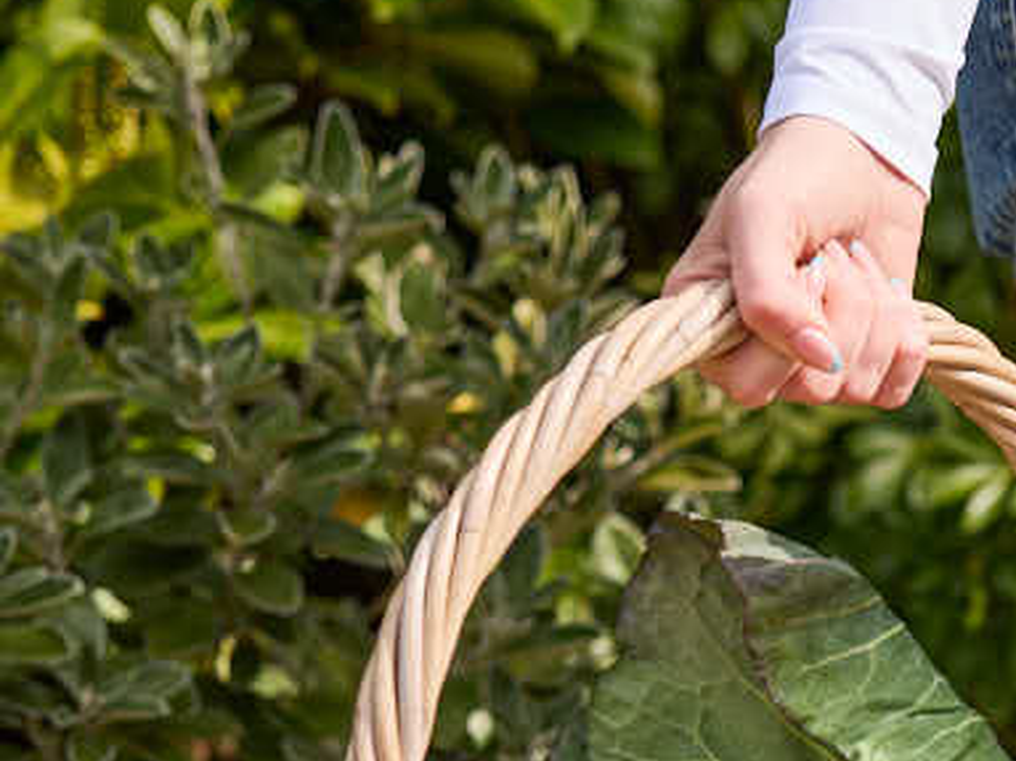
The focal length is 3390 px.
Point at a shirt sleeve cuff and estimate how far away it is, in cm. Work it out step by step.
Location: (866, 96)
Opposite edges: (775, 62), (940, 123)
Span in the image = √((940 - 775)² + (123 - 62)²) = 176 px
Actual span ≈ 5.7 cm
Depth = focal length × actual span / span in the image = 3390 × 5.7 / 176 = 109.8 cm
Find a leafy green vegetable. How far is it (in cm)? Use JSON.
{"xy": [799, 725], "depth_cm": 134.3}
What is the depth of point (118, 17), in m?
1.745
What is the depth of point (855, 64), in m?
1.094
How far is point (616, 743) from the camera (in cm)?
134.1
